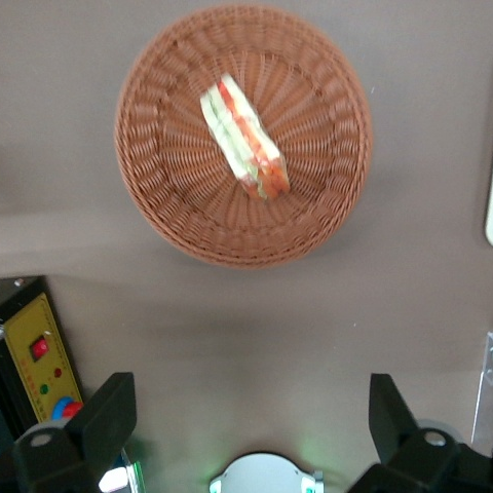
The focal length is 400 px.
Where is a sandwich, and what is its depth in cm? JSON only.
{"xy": [243, 136], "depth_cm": 40.8}
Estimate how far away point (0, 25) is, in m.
0.459
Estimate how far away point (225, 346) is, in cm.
61.1
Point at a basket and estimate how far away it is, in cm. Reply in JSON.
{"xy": [159, 185], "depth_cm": 50.3}
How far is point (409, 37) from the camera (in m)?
0.462
